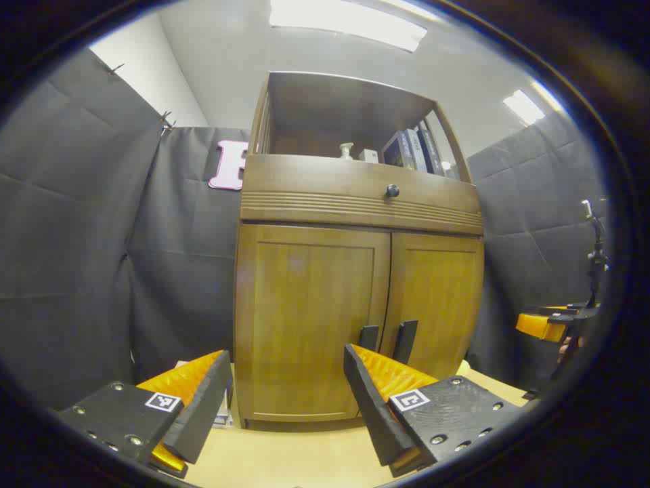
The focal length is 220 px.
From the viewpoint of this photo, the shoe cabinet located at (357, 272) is 331 mm away.
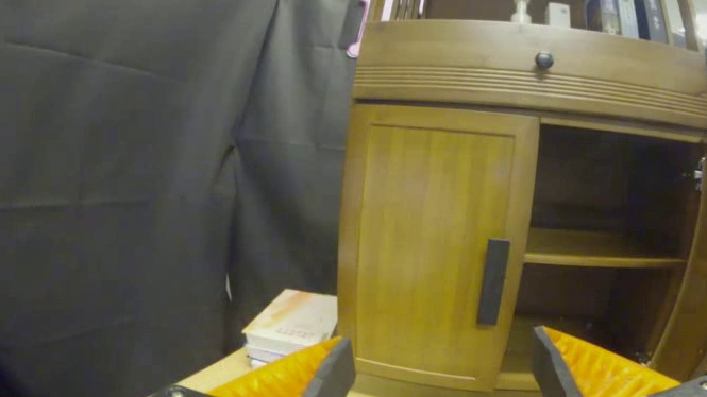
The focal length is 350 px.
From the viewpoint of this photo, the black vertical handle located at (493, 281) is 347 mm away.
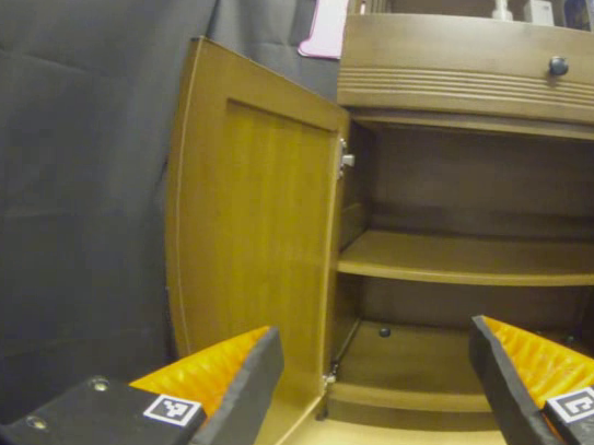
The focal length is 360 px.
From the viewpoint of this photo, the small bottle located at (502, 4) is 509 mm away.
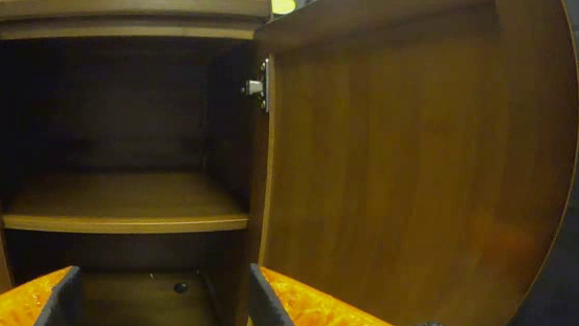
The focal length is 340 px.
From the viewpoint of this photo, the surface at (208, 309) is 462 mm away.
